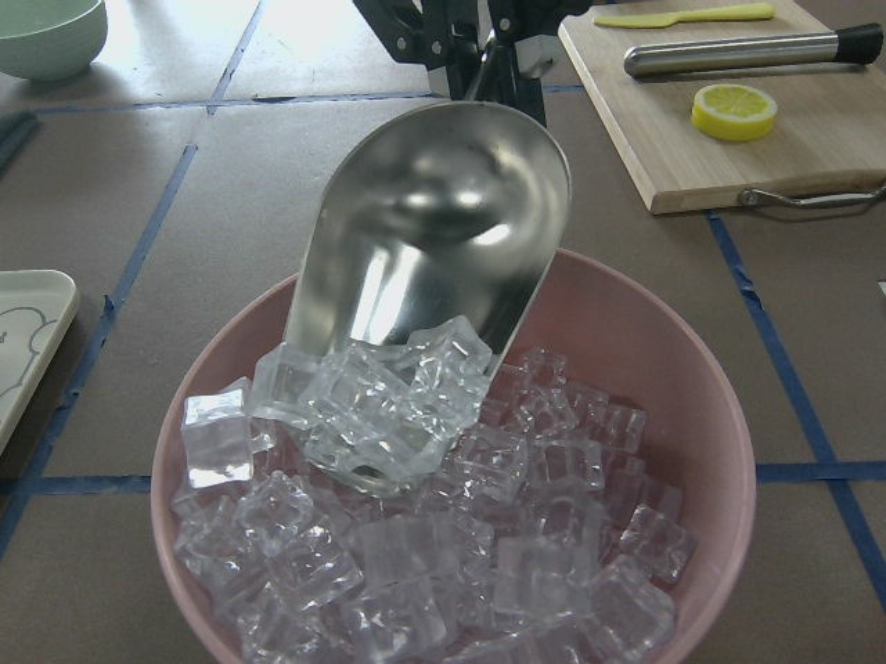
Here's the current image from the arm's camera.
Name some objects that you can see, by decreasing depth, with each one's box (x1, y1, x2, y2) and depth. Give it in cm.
light green bowl: [0, 0, 108, 82], 59.1 cm
dark green cloth: [0, 111, 39, 173], 55.7 cm
metal muddler: [624, 24, 883, 77], 53.0 cm
wooden cutting board: [561, 0, 886, 214], 48.0 cm
lemon half: [692, 84, 778, 141], 47.8 cm
white tray: [0, 270, 79, 452], 41.0 cm
clear ice cube: [519, 346, 568, 389], 29.8 cm
pink bowl: [151, 250, 756, 664], 28.2 cm
clear ice cube: [529, 434, 604, 491], 25.6 cm
clear ice cube: [450, 425, 529, 504], 25.5 cm
clear ice cube: [619, 505, 696, 584], 22.6 cm
clear ice cube: [181, 386, 253, 488], 22.1 cm
clear ice cube: [251, 343, 320, 429], 22.1 cm
clear ice cube: [233, 470, 316, 557], 21.3 cm
clear ice cube: [353, 513, 460, 587], 21.1 cm
clear ice cube: [493, 537, 595, 618], 20.4 cm
clear ice cube: [341, 577, 455, 664], 19.9 cm
clear ice cube: [584, 556, 676, 664], 19.6 cm

